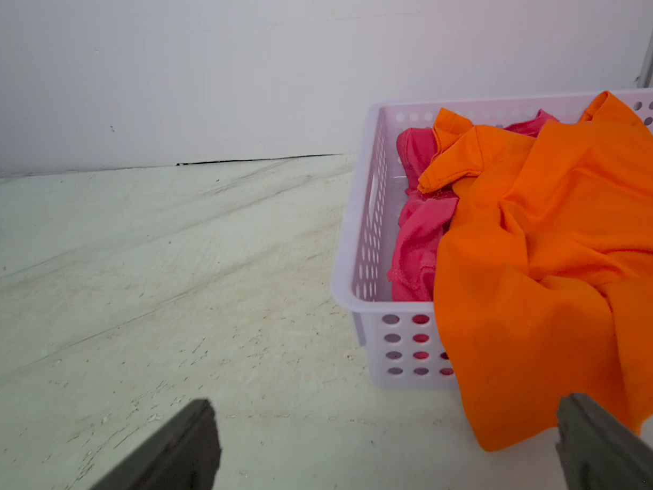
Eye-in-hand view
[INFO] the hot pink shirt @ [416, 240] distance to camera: 23 centimetres
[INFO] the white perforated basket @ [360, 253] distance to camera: 21 centimetres
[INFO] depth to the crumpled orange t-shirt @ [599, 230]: 21 centimetres
